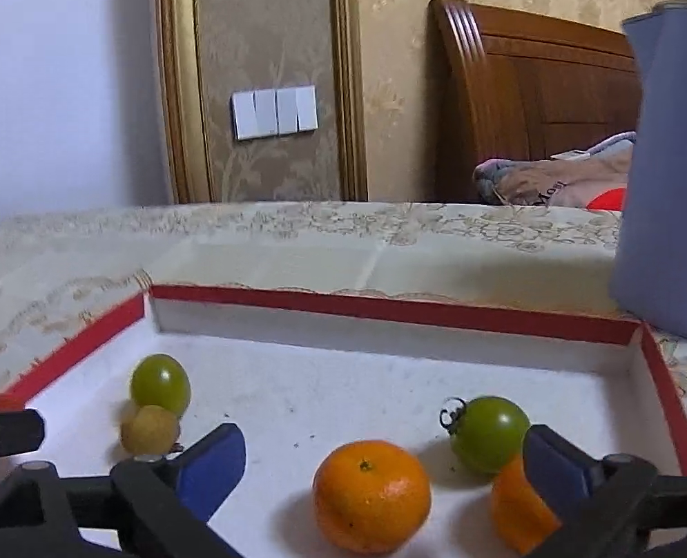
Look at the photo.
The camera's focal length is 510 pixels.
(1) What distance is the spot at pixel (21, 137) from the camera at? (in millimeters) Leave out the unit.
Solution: 817
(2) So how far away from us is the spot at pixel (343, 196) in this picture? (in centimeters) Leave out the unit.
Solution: 110.2
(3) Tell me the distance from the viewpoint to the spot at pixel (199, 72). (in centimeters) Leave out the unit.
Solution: 87.3
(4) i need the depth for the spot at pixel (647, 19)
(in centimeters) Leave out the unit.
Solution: 27.3
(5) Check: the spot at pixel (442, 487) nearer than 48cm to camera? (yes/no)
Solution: yes
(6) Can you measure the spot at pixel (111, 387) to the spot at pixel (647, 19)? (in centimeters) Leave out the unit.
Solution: 42.0
